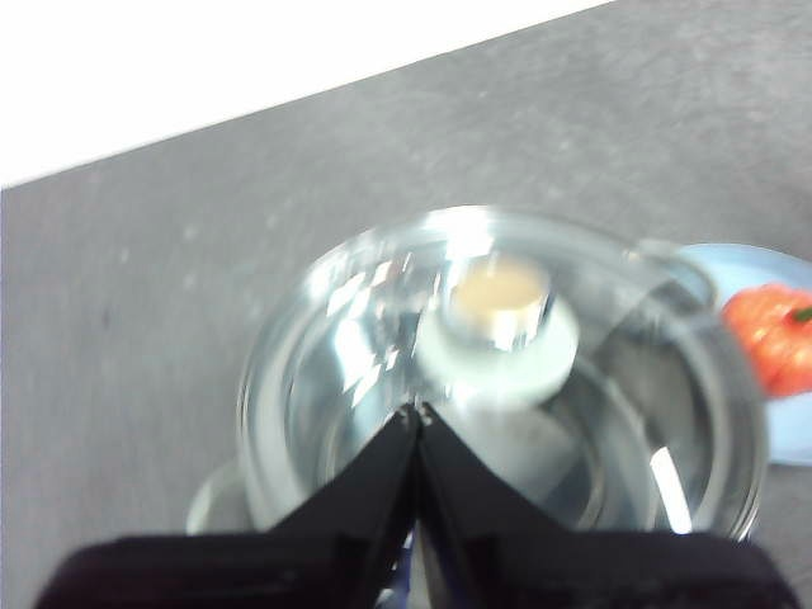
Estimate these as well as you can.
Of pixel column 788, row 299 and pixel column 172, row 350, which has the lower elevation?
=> pixel column 172, row 350
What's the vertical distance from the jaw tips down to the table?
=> roughly 24.8 cm
